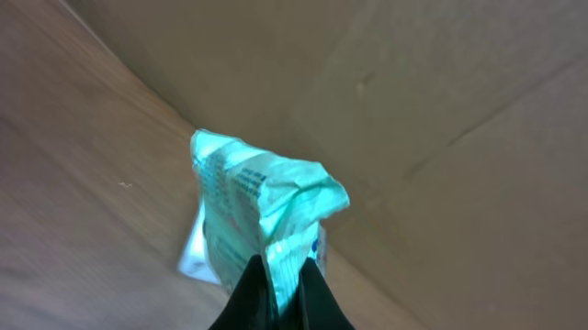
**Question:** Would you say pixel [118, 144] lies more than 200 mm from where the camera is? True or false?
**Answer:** True.

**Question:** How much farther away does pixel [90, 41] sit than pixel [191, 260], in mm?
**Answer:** 150

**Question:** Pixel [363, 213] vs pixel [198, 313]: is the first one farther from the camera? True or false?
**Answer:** True.

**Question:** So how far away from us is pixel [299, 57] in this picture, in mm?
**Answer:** 304

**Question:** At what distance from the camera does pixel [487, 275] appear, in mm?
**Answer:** 327

